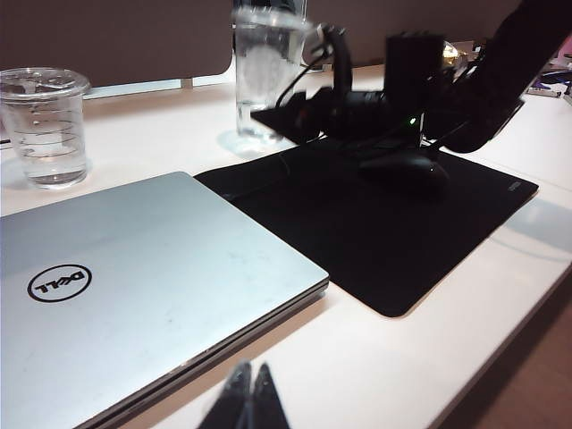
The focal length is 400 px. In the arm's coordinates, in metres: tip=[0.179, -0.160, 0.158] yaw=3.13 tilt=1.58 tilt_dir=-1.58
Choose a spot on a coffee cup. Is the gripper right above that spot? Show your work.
Coffee cup: at (261, 75)
Where the gripper would land: below the image
Offset right in the image ~ -0.034 m
Offset up in the image ~ 0.441 m
Image right, in the arm's axes = (cos(yaw), sin(yaw)) = (cos(3.13), sin(3.13)) = (-1.000, 0.012)
Image up, in the arm's axes = (-sin(yaw), cos(yaw)) = (-0.012, -1.000)
Move = offset right * image right + offset up * image up = -0.034 * (-1.000, 0.012) + 0.441 * (-0.012, -1.000) = (0.029, -0.441) m
Goal = tip + move = (0.179, -0.160) + (0.029, -0.441) = (0.208, -0.601) m
Length of the move = sqrt(0.029**2 + (-0.441)**2) = 0.442 m
Lined up (within 0.02 m)? 0.442 >= 0.02, so no
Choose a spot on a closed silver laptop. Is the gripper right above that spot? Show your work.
Closed silver laptop: at (117, 286)
Where the gripper would land: below the image
Offset right in the image ~ -0.113 m
Offset up in the image ~ 0.165 m
Image right, in the arm's axes = (cos(yaw), sin(yaw)) = (cos(3.13), sin(3.13)) = (-1.000, 0.012)
Image up, in the arm's axes = (-sin(yaw), cos(yaw)) = (-0.012, -1.000)
Move = offset right * image right + offset up * image up = -0.113 * (-1.000, 0.012) + 0.165 * (-0.012, -1.000) = (0.111, -0.166) m
Goal = tip + move = (0.179, -0.160) + (0.111, -0.166) = (0.290, -0.326) m
Length of the move = sqrt(0.111**2 + (-0.166)**2) = 0.200 m
Lined up (within 0.02 m)? 0.200 >= 0.02, so no
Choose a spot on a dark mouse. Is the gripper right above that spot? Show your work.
Dark mouse: at (404, 166)
Where the gripper would land: below the image
Offset right in the image ~ 0.144 m
Offset up in the image ~ 0.404 m
Image right, in the arm's axes = (cos(yaw), sin(yaw)) = (cos(3.13), sin(3.13)) = (-1.000, 0.012)
Image up, in the arm's axes = (-sin(yaw), cos(yaw)) = (-0.012, -1.000)
Move = offset right * image right + offset up * image up = 0.144 * (-1.000, 0.012) + 0.404 * (-0.012, -1.000) = (-0.149, -0.402) m
Goal = tip + move = (0.179, -0.160) + (-0.149, -0.402) = (0.030, -0.562) m
Length of the move = sqrt((-0.149)**2 + (-0.402)**2) = 0.429 m
Lined up (within 0.02 m)? 0.429 >= 0.02, so no
